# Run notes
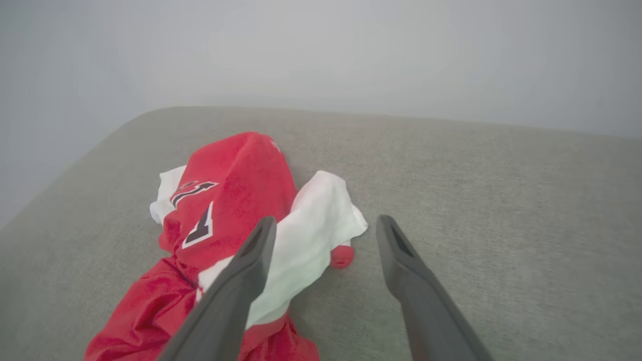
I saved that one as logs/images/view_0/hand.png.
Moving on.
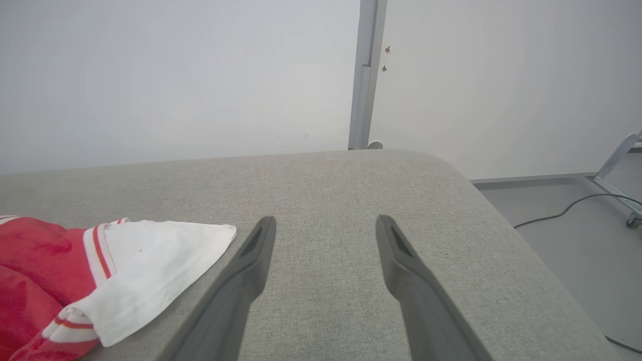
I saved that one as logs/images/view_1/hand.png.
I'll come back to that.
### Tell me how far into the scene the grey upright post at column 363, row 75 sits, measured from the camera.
about 54.1 cm

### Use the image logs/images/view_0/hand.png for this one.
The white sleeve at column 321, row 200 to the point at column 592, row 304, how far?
about 19.5 cm

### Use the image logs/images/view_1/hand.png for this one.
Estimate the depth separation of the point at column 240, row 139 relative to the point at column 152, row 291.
about 35.9 cm

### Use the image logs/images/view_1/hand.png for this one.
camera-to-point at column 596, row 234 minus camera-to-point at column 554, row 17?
about 16.5 cm

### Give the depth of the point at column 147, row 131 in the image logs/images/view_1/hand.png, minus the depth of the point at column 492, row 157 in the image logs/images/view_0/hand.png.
26.2 cm

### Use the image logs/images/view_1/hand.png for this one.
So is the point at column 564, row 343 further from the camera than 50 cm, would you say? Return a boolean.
false

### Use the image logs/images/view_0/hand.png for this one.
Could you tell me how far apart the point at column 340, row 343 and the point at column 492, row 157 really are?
about 22.9 cm

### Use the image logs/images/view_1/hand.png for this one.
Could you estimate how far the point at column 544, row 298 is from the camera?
about 22.3 cm

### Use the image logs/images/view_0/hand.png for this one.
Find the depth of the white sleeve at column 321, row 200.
about 16.6 cm

